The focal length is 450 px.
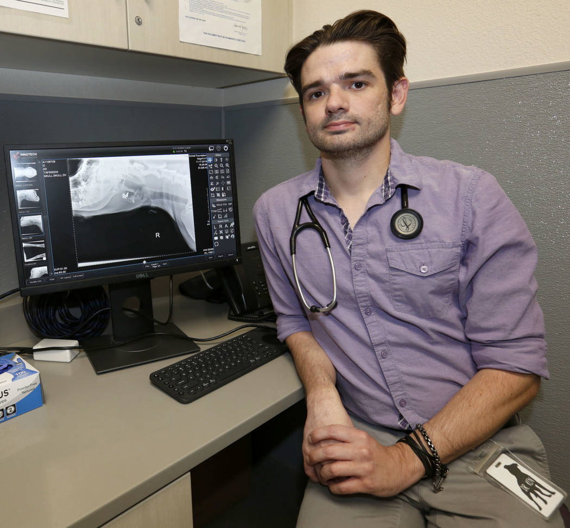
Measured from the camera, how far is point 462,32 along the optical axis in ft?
3.61

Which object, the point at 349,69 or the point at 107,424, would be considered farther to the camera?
the point at 349,69

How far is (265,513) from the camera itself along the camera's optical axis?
1545 millimetres

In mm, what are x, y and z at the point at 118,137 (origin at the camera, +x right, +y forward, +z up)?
(-503, 1362, 384)

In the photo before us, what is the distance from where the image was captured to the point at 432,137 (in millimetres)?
1153

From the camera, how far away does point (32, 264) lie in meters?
0.94

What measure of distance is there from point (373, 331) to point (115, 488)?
563 mm

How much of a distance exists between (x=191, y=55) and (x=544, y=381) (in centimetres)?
116

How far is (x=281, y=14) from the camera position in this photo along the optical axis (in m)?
1.32

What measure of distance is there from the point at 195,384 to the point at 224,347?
0.16 m

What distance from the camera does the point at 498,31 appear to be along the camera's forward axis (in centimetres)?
104

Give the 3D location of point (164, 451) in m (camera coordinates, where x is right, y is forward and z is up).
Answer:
(-0.20, 0.73, -0.30)

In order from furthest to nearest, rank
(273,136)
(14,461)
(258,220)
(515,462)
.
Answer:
(273,136)
(258,220)
(515,462)
(14,461)

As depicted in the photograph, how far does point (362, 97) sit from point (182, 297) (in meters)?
0.83

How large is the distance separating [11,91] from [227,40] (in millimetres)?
552

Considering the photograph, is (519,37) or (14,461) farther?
(519,37)

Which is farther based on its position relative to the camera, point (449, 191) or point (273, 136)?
point (273, 136)

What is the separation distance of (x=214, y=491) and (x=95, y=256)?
0.93 m

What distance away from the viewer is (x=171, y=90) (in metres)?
1.46

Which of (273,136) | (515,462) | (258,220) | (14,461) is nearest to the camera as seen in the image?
(14,461)

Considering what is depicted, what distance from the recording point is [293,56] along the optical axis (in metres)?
1.06

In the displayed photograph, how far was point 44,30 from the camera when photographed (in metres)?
0.84

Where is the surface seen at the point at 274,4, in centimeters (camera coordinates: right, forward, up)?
(-3, 129, 74)
